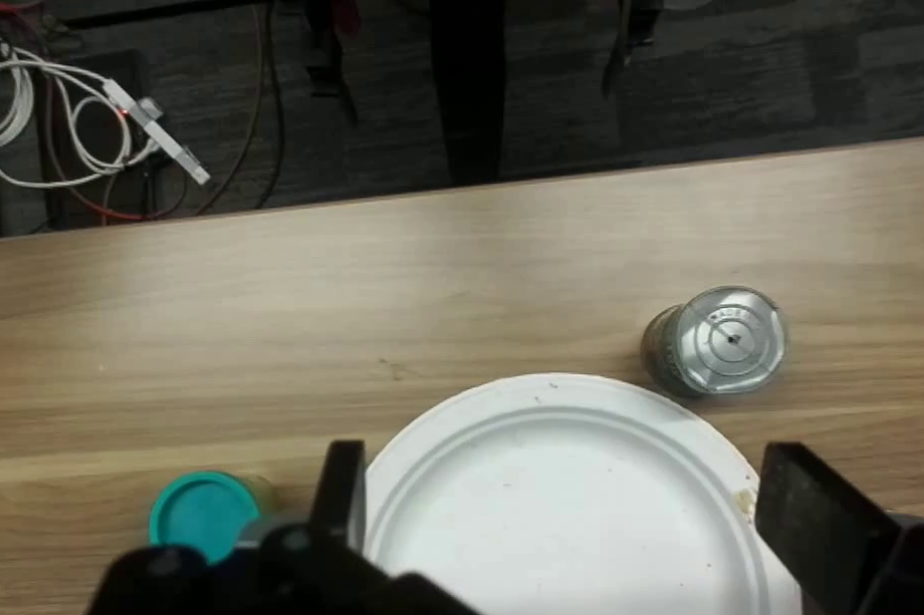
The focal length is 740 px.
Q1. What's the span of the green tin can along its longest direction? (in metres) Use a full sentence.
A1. At its longest, the green tin can measures roughly 0.06 m.

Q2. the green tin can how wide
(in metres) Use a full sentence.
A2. From the image, the width of the green tin can is estimated at 0.04 m.

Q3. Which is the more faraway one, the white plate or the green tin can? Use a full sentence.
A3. As for the white plate and the green tin can, the farther away is the white plate.

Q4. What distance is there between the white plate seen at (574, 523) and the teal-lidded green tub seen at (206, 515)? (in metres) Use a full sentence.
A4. A straight line from the white plate to the teal-lidded green tub would be 0.17 m long.

